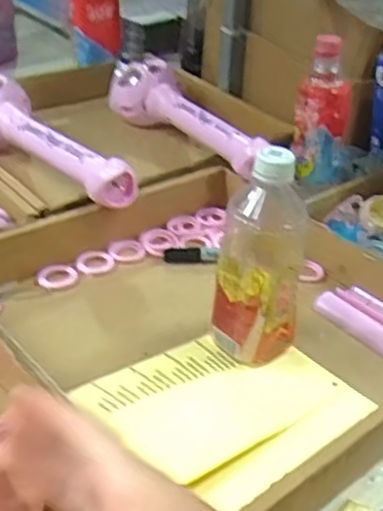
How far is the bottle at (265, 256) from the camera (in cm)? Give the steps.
Edges: (275, 145), (249, 365)
True span ≈ 18.0 cm
Span in the image = √((275 - 249)² + (365 - 145)²) = 222 px
Focal length ≈ 680 px
Depth = focal length · true span / span in the image = 680 · 18.0 / 222 = 55.1 cm
